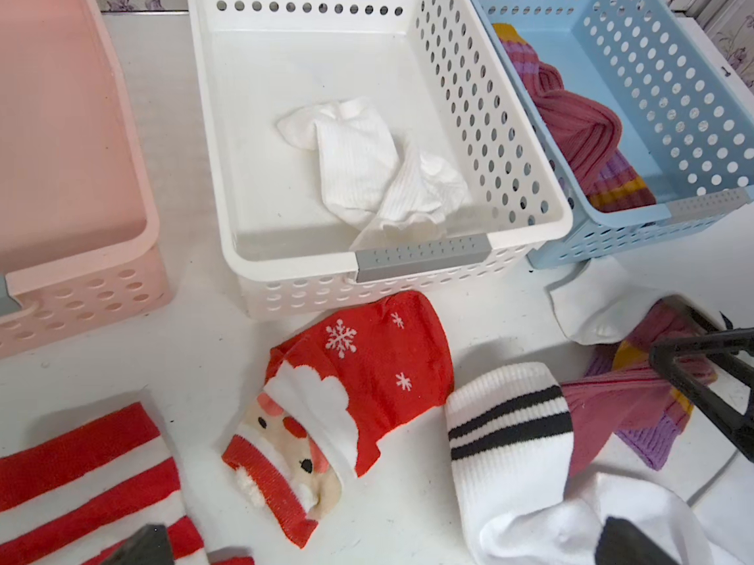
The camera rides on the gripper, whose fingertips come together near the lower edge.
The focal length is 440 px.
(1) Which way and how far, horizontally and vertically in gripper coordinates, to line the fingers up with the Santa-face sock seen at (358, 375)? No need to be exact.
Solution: left 2 centimeters, then down 8 centimeters
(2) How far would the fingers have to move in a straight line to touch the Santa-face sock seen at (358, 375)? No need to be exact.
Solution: 18 centimeters
